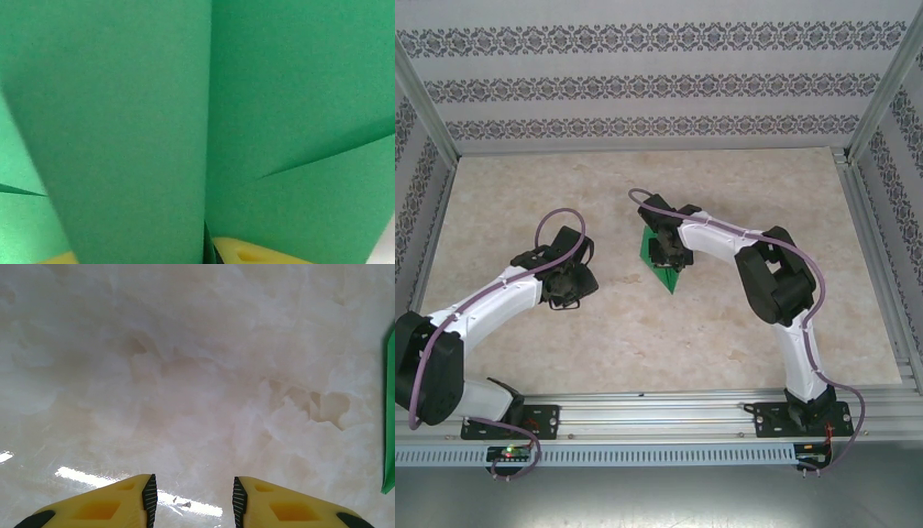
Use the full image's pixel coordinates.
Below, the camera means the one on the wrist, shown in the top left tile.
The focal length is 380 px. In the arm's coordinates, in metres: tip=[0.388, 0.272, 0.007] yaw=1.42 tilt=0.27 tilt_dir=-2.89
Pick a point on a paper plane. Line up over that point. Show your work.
Paper plane: pixel (150, 47)
Going straight down, the gripper lands at: (171, 254)
Error right in the picture ≈ -0.001 m
Error up in the picture ≈ 0.051 m
Picture right, in the arm's axes = (cos(yaw), sin(yaw)) = (cos(1.42), sin(1.42)) = (0.150, 0.989)
Picture up, in the arm's axes = (-sin(yaw), cos(yaw)) = (-0.989, 0.150)
Move = error right * picture right + error up * picture up = -0.001 * (0.150, 0.989) + 0.051 * (-0.989, 0.150) = (-0.051, 0.007) m
Target = tip + move = (0.388, 0.272) + (-0.051, 0.007) = (0.337, 0.279) m
Distance to move = sqrt((-0.051)^2 + 0.007^2) = 0.051 m
Lined up already (within 0.02 m)? 0.051 >= 0.02, so no
